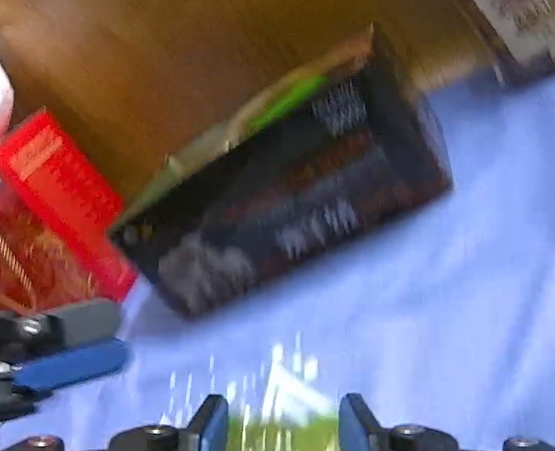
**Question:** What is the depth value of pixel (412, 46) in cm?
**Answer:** 39.7 cm

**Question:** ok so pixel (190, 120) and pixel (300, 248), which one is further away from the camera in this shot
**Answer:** pixel (190, 120)

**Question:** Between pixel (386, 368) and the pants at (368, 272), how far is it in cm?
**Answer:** no pants in view

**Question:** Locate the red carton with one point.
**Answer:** (47, 211)

